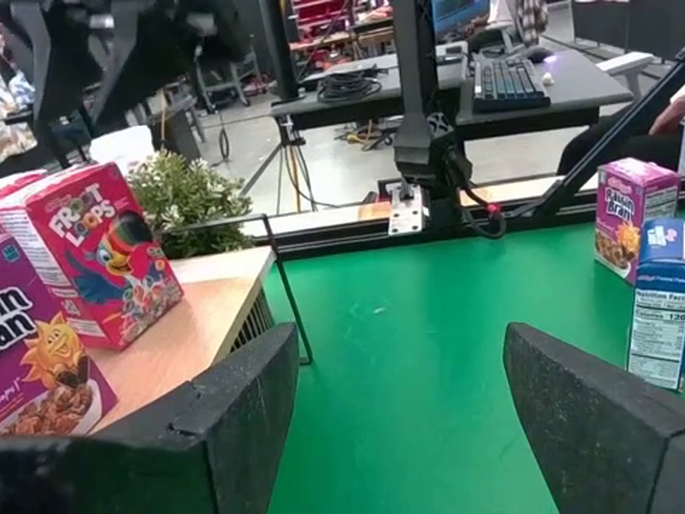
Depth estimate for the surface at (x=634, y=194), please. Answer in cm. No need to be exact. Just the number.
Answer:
45
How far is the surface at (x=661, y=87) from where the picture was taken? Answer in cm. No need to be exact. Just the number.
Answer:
54
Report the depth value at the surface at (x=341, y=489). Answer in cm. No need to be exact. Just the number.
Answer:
37
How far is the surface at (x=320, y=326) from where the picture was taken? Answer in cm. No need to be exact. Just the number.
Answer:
56
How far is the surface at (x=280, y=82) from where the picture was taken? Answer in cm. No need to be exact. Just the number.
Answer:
111
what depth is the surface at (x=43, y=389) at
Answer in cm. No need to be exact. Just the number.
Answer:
25
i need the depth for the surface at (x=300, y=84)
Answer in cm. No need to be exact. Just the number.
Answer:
119
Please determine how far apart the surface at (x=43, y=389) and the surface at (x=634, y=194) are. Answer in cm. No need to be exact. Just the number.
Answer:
52
